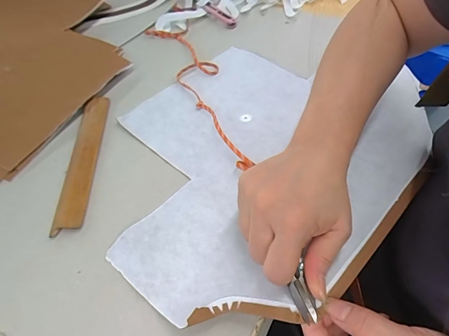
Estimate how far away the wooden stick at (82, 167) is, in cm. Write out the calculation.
Edges: (102, 96), (66, 230)
Physical size ≈ 14.9 cm
Apparent size = sqrt((102 - 66)^2 + (230 - 96)^2) = 139 px
Focal length ≈ 320 px
Distance = focal length * physical size / apparent size = 320 * 14.9 / 139 = 34.3 cm
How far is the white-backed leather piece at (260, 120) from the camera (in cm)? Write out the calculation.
Edges: (118, 122), (428, 122)
Physical size ≈ 32.0 cm
Apparent size = 428 - 118 = 310 px
Distance = focal length * physical size / apparent size = 320 * 32.0 / 310 = 33.0 cm
